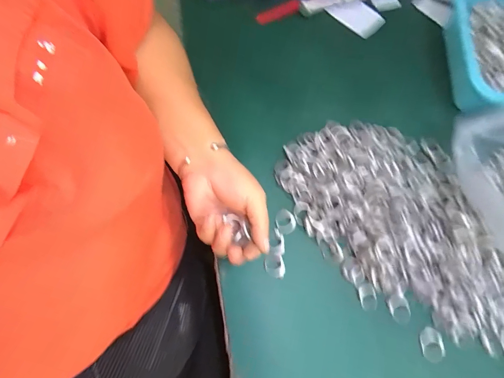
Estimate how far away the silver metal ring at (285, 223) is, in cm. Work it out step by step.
Endpoints: (285, 209), (285, 234)
True size ~ 3.1 cm
Size in pixels = 234 - 209 = 25 px
Focal length ~ 300 px
Distance from the camera = focal length * true size / size in pixels = 300 * 3.1 / 25 = 37.2 cm
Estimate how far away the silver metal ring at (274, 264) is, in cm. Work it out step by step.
Endpoints: (276, 254), (276, 278)
True size ~ 2.8 cm
Size in pixels = 278 - 254 = 24 px
Distance from the camera = focal length * true size / size in pixels = 300 * 2.8 / 24 = 35.0 cm
